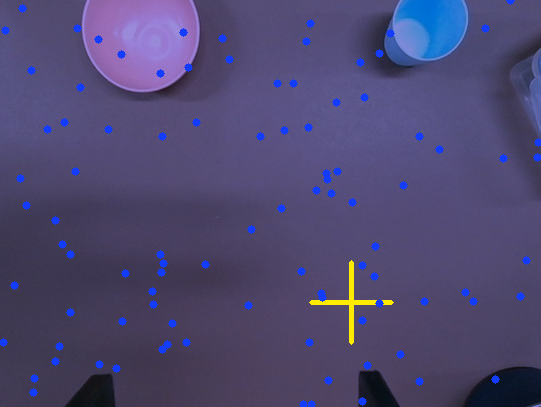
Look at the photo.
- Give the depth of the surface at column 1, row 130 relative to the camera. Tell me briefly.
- Around 54.4 cm.
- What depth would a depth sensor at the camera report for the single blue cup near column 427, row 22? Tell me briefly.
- Looks like 49.4 cm.
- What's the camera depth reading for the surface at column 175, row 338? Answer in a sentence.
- That's 57.3 cm.
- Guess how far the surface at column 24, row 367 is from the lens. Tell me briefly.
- Around 58.8 cm.
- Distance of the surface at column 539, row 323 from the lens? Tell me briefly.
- Maybe 55.1 cm.
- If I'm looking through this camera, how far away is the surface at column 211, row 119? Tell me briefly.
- About 53.3 cm.
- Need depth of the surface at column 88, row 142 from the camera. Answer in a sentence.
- It's roughly 54.2 cm from the lens.
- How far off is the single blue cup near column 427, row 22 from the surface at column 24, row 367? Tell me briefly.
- Roughly 71.3 cm.
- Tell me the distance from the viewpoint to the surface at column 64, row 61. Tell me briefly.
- 53.0 cm from the camera.
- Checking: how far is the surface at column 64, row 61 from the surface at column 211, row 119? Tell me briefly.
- 20.0 cm or so.
